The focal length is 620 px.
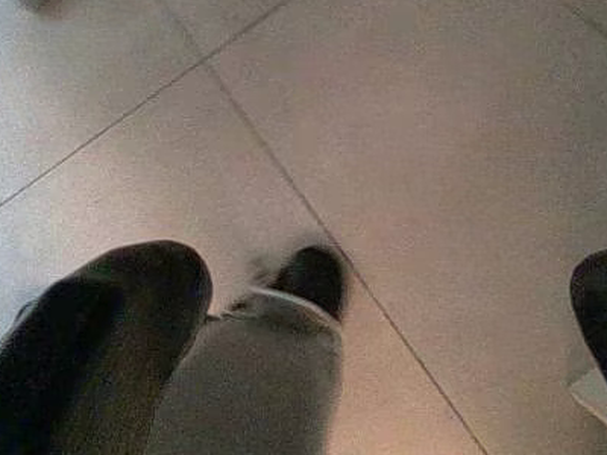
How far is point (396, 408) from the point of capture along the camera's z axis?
635 mm

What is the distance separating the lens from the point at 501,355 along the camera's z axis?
628 millimetres

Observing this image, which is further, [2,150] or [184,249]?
[2,150]

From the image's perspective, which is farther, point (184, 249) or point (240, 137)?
point (240, 137)

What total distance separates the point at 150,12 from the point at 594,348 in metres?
0.630

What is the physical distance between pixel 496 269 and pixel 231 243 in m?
0.276

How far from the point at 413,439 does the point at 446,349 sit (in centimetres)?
9.9

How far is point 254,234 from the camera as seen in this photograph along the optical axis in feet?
2.095

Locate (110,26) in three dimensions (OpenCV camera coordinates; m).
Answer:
(-0.202, -0.211, 0.643)

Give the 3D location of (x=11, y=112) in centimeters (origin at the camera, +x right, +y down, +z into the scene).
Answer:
(-30.5, -12.0, 65.5)

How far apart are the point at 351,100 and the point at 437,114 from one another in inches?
3.58

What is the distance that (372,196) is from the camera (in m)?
0.627

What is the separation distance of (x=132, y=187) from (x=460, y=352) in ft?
1.251

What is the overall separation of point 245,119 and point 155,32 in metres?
0.132

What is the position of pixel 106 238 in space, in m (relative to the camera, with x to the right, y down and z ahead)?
(-0.203, 0.012, 0.652)

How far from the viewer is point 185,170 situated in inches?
25.29

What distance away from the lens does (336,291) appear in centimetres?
61.0

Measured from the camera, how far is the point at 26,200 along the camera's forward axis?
2.156ft

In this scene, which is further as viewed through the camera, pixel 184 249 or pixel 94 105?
pixel 94 105

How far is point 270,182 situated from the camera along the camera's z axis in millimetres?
635

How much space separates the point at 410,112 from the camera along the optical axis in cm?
62.3
